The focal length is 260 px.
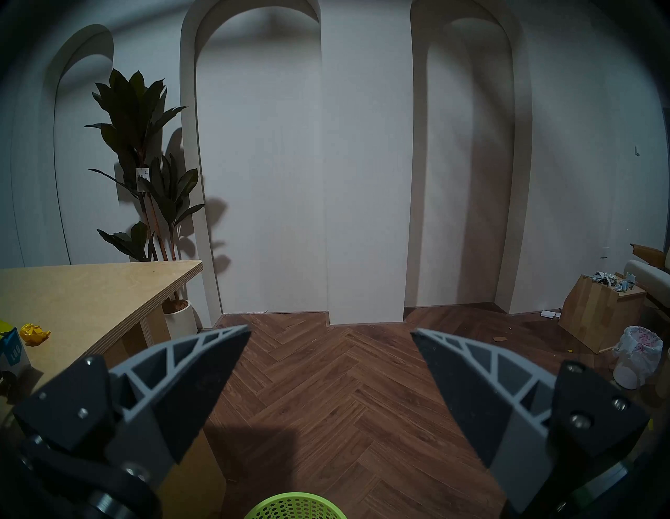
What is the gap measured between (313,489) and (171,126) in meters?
1.800

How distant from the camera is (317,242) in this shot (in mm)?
1715

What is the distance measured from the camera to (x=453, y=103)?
1.494 meters

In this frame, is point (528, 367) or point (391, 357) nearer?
point (528, 367)

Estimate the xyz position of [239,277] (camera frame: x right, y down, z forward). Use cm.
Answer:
(-64.9, 13.3, 177.5)

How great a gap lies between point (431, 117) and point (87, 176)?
2.392 m

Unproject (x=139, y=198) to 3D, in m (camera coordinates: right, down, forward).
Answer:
(-1.056, -0.333, 1.288)

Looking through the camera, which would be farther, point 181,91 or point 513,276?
point 513,276

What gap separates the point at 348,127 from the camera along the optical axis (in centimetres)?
135.1

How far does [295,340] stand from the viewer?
4.944ft

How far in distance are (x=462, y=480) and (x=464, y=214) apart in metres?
1.518

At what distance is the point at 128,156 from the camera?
44.08 inches

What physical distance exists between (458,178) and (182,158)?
1.710 m

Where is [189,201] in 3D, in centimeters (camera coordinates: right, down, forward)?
(-83.4, -34.1, 143.8)

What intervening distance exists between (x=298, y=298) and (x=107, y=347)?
1574mm

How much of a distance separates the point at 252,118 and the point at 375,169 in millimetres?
816

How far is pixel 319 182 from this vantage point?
160.5 cm

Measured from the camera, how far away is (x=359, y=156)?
4.574 feet

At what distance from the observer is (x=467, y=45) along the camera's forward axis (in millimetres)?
1382

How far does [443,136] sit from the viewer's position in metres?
1.549

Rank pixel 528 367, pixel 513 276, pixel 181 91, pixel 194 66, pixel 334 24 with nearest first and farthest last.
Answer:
1. pixel 528 367
2. pixel 334 24
3. pixel 181 91
4. pixel 194 66
5. pixel 513 276

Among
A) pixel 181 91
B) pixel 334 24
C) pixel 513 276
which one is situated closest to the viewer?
pixel 334 24

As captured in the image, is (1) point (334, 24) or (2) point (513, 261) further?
(2) point (513, 261)
